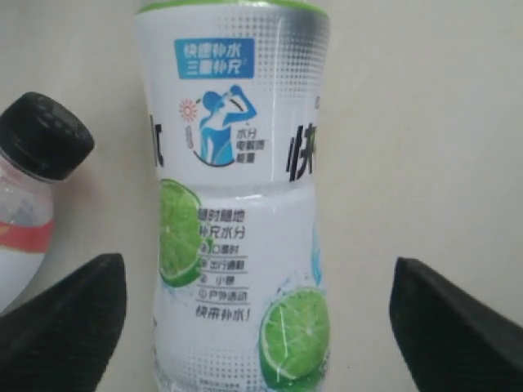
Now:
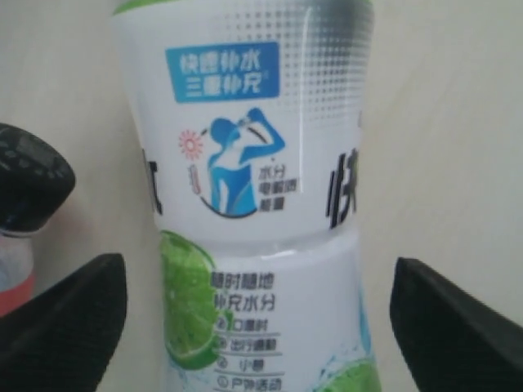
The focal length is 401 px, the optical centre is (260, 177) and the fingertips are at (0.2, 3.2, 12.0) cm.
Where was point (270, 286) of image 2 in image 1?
[241, 219]
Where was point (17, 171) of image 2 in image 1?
[53, 128]
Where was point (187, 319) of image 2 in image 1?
[178, 247]
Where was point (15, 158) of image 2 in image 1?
[52, 120]
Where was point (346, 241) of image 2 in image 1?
[303, 193]
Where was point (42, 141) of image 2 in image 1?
[69, 112]
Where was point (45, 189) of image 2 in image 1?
[72, 145]
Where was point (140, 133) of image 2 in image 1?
[149, 103]
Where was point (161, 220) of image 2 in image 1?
[162, 171]
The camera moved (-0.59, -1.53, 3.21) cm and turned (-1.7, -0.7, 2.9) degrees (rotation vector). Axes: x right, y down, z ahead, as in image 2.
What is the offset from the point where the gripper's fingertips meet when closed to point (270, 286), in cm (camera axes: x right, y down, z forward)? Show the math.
In image 1: (241, 219)
Lens distortion: small
With the camera's turn undone = (241, 219) rotated by (1.7, 0.7, -2.9) degrees = (248, 208)
Parallax in y = 208 - 286 = -78 px
Pixels from centre = 208 - 177 = 31 px
Depth = (focal length * move down - pixels from centre * move ahead) / parallax = (401 * (-1.53) - 31 * 3.21) / (-78) = (-613.53 - 99.51) / (-78) = -713.04 / (-78) = 9.1 cm
Right of the camera = (x - centre x) * depth / focal length = (270 - 260) * 9.1 / 401 = 0.2 cm
Down from the camera = (y - centre y) * depth / focal length = (286 - 177) * 9.1 / 401 = 2.5 cm
From the fingertips = (right, down, depth) - fingertips = (0.2, 2.5, 9.1) - (0.2, 3.2, 12.0) = (0.0, -0.7, -2.9) cm
Between the fingers? maybe
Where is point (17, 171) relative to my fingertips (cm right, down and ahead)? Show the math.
In image 1: (53, 128)
Lens distortion: small
With the camera's turn undone = (53, 128) rotated by (1.7, 0.7, -2.9) degrees = (56, 127)
Parallax in y = 127 - 171 = -44 px
Pixels from centre = 127 - 177 = -50 px
Depth = (focal length * move down - pixels from centre * move ahead) / parallax = (401 * (-1.53) - (-50) * 3.21) / (-44) = (-613.53 - (-160.5)) / (-44) = -453.03 / (-44) = 10.3 cm
Right of the camera = (x - centre x) * depth / focal length = (17 - 260) * 10.3 / 401 = -6.2 cm
Down from the camera = (y - centre y) * depth / focal length = (171 - 177) * 10.3 / 401 = -0.2 cm
From the fingertips = (right, down, depth) - fingertips = (-6.2, -0.2, 10.3) - (0.2, 3.2, 12.0) = (-6.4, -3.4, -1.7) cm
Between the fingers? no
